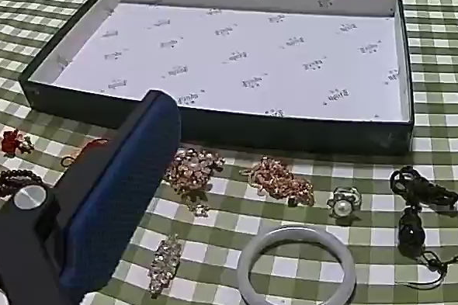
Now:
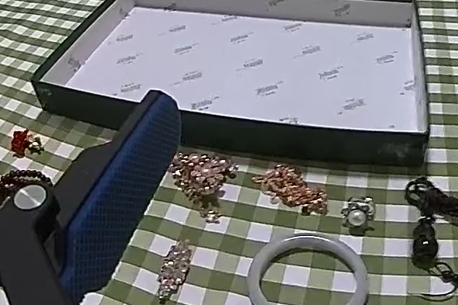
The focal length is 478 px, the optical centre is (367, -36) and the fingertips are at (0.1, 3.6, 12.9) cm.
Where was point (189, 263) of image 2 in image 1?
[179, 257]
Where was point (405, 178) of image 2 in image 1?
[390, 167]
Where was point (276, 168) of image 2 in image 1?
[262, 161]
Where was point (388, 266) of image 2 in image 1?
[375, 256]
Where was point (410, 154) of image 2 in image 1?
[394, 144]
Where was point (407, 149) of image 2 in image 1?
[391, 138]
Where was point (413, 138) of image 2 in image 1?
[397, 128]
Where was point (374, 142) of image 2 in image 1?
[359, 132]
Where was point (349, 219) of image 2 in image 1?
[335, 209]
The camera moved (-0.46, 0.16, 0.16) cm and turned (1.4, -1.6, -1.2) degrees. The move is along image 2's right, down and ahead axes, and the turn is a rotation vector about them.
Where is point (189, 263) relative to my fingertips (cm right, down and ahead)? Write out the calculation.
In image 1: (179, 257)
Lens distortion: too large to triangulate
Depth by eye: about 23.2 cm
Right of the camera: about -10.8 cm
Down from the camera: about 18.1 cm
Offset = (right, down, depth) - fingertips = (-10.8, 18.1, 23.2) - (0.1, 3.6, 12.9) = (-10.9, 14.5, 10.3) cm
Between the fingers? no
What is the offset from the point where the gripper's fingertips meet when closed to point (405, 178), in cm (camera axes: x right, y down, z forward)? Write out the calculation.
In image 1: (390, 167)
Lens distortion: too large to triangulate
Depth by eye: about 31.6 cm
Right of the camera: about 2.7 cm
Down from the camera: about 15.3 cm
Offset = (right, down, depth) - fingertips = (2.7, 15.3, 31.6) - (0.1, 3.6, 12.9) = (2.6, 11.7, 18.7) cm
Between the fingers? no
